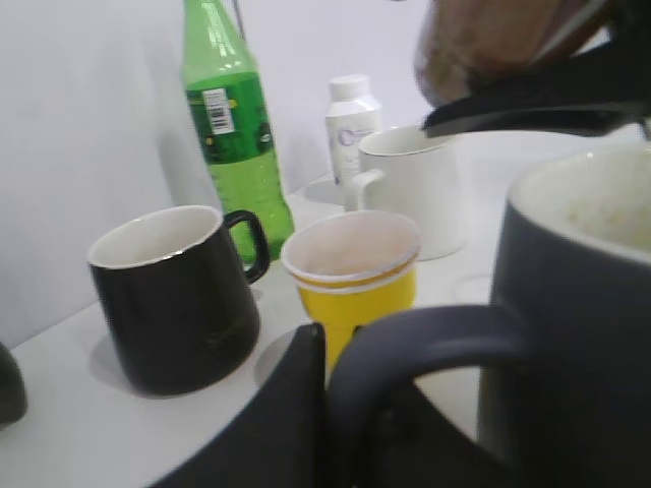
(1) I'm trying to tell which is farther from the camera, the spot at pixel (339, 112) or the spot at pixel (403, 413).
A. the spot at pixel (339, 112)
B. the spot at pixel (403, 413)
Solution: A
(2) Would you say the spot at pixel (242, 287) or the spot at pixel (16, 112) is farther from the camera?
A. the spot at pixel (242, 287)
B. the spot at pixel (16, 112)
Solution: B
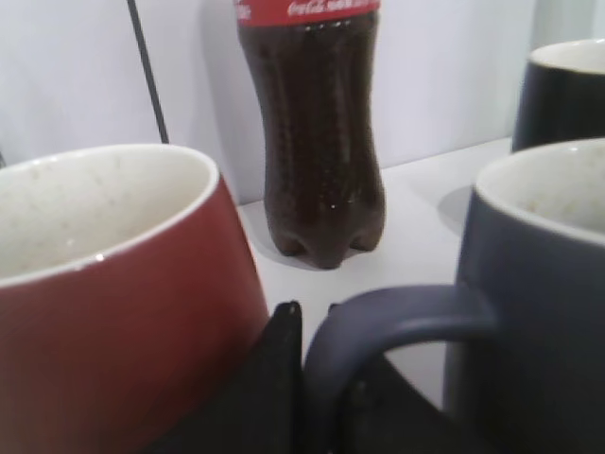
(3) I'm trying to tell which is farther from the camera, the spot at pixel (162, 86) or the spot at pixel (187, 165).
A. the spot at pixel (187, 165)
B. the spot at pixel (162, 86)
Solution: B
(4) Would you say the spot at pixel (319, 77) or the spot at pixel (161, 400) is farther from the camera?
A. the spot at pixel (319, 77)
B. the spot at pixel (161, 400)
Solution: A
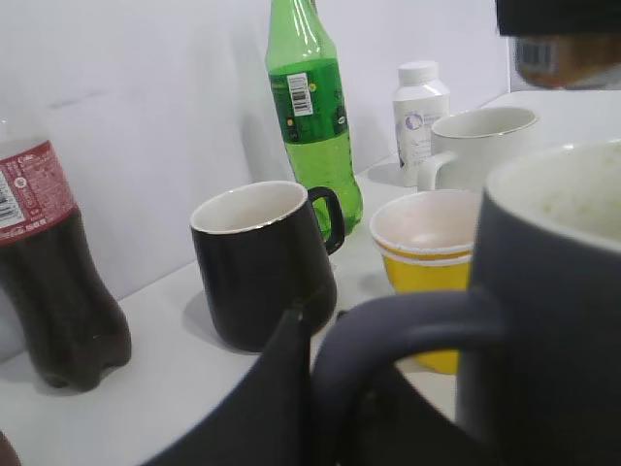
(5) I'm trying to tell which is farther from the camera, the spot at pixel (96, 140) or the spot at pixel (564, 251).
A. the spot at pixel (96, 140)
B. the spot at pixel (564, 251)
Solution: A
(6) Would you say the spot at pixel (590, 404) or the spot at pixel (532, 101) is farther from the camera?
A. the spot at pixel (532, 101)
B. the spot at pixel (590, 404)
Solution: A
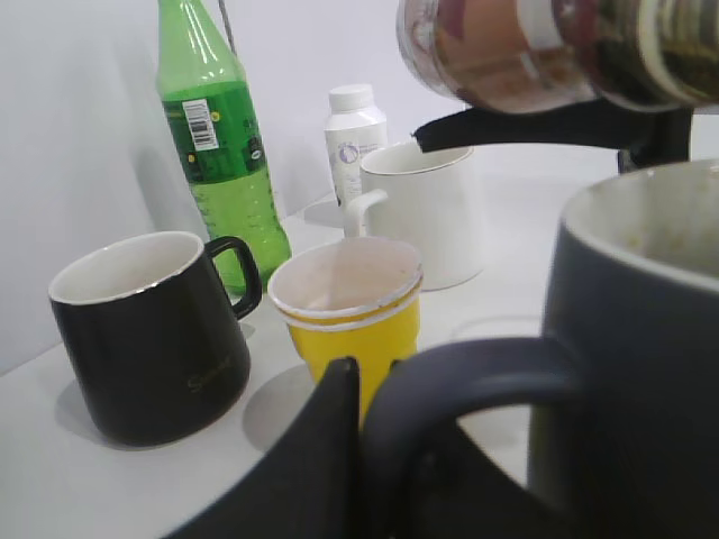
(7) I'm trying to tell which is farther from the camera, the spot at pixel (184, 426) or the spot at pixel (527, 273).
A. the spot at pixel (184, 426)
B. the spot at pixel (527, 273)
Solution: B
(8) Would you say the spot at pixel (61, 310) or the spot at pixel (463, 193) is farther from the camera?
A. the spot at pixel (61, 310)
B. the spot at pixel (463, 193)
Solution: B
